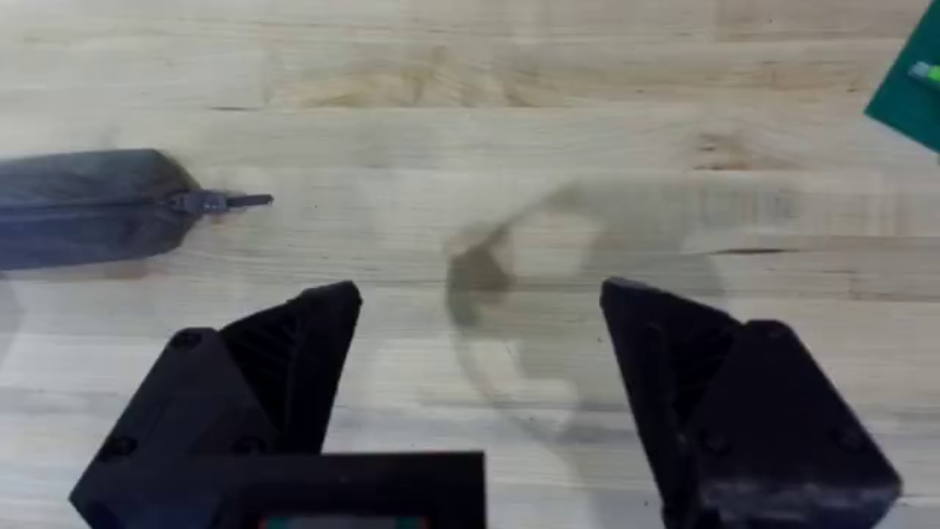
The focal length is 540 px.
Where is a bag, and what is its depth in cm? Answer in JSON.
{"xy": [109, 204], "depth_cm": 35.7}
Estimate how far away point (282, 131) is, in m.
0.413
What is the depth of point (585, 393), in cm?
39.9
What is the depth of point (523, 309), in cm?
40.1
